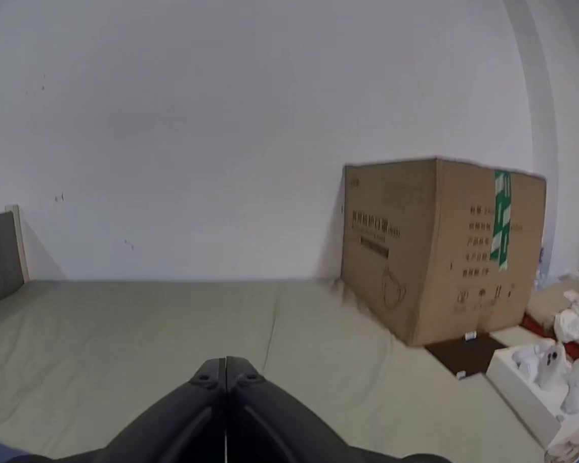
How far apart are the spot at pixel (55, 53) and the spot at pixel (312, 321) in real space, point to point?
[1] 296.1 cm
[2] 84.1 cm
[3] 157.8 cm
3

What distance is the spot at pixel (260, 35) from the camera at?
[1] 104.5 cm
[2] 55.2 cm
1

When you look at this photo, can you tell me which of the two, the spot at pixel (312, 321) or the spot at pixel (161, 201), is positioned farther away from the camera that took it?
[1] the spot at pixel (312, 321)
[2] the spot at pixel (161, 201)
2

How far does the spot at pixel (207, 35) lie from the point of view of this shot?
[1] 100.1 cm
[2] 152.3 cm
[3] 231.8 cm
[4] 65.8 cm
1

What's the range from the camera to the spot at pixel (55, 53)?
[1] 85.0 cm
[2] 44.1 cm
1

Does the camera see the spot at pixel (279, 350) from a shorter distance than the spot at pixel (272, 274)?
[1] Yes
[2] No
1

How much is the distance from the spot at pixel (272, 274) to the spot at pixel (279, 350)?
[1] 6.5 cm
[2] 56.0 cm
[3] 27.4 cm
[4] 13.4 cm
2

